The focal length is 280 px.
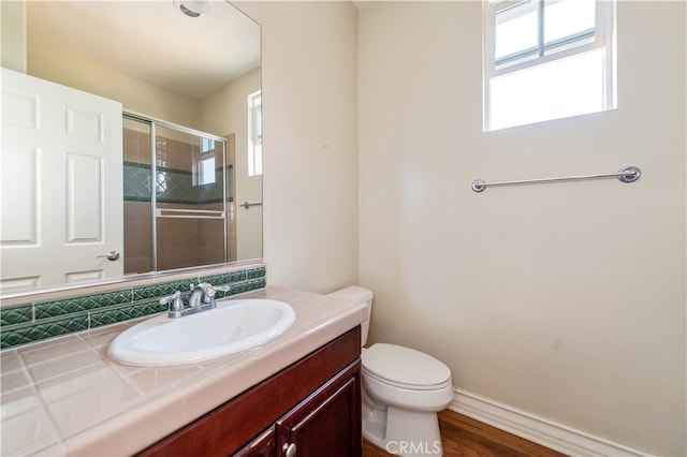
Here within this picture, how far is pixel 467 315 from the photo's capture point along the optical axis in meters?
1.57

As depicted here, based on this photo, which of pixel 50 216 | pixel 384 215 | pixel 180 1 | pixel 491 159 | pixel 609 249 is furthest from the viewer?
pixel 384 215

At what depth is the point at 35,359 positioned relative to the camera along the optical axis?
0.62 metres

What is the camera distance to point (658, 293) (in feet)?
3.79

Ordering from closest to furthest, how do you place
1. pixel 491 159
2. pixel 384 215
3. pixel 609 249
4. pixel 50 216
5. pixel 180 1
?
pixel 50 216 → pixel 180 1 → pixel 609 249 → pixel 491 159 → pixel 384 215

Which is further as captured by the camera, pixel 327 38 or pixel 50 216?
pixel 327 38

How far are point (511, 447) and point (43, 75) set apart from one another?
7.53ft

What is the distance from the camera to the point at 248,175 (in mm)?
1275

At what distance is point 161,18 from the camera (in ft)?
3.31

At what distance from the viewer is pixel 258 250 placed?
1291mm

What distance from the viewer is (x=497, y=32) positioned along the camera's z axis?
5.00 ft

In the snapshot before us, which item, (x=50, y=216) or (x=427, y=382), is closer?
(x=50, y=216)

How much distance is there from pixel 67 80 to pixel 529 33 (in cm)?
200

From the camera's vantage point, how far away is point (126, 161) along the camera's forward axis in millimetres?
896

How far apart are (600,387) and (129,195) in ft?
6.86

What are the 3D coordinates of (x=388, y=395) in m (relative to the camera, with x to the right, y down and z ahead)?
(0.20, 0.76, 1.26)

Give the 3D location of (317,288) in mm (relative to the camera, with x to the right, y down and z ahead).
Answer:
(-154, 349, 1616)

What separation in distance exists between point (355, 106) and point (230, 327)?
163cm

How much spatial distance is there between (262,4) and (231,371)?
5.04 feet

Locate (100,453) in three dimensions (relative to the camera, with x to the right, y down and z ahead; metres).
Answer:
(-0.35, 0.33, 0.40)

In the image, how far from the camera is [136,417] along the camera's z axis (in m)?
0.44

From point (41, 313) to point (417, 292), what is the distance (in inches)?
64.0

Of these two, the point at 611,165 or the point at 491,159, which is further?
the point at 491,159
